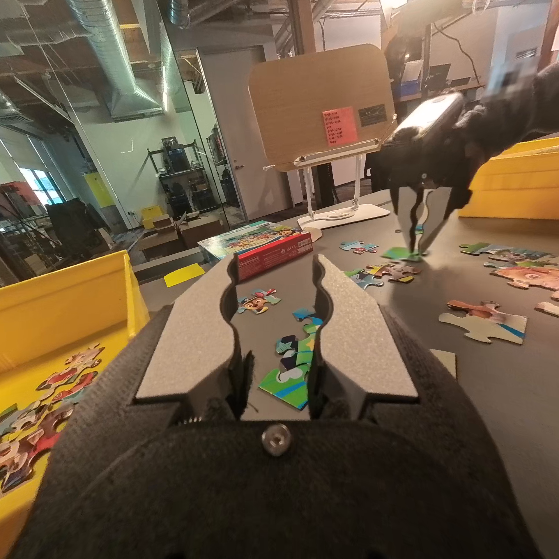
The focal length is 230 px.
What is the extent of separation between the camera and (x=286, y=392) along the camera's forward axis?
0.649 ft

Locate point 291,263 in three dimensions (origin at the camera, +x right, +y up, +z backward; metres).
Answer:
(0.022, 0.030, -0.439)

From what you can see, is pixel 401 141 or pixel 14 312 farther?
pixel 14 312

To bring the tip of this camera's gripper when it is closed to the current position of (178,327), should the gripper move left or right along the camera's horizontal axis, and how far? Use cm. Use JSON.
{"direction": "left", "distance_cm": 3.6}

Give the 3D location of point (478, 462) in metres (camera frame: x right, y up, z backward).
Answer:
(0.043, -0.039, -0.050)

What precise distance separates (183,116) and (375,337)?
570.1cm

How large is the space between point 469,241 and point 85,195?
250.63 inches

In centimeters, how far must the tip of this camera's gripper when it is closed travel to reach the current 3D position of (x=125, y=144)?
587.3

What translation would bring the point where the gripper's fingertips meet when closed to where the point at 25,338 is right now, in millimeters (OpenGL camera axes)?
(-334, -92, -157)

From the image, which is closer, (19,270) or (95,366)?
(95,366)

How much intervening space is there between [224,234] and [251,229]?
6.7cm

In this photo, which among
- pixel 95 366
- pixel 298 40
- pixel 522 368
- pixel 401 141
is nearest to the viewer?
pixel 522 368

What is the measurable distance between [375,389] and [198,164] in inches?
214.34

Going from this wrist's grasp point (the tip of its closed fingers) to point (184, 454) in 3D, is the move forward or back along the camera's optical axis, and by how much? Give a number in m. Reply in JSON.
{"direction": "back", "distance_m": 0.104}

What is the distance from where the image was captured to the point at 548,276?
259mm

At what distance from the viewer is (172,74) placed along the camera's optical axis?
3824mm

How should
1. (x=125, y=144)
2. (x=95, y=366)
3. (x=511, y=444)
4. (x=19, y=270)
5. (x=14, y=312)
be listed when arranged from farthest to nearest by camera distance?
1. (x=125, y=144)
2. (x=19, y=270)
3. (x=14, y=312)
4. (x=95, y=366)
5. (x=511, y=444)

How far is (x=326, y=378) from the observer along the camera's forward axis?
0.072 m

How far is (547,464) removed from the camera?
127 mm

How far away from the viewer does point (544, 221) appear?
37.7 cm

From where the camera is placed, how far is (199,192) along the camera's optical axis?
4690mm

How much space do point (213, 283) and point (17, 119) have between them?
267.21 inches

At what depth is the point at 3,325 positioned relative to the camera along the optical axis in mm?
295

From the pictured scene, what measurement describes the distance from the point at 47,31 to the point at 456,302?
491.5cm

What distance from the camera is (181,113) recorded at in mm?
4479

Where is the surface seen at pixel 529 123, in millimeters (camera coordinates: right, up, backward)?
(277, 172, -259)

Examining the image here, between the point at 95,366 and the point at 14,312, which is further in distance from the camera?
the point at 14,312
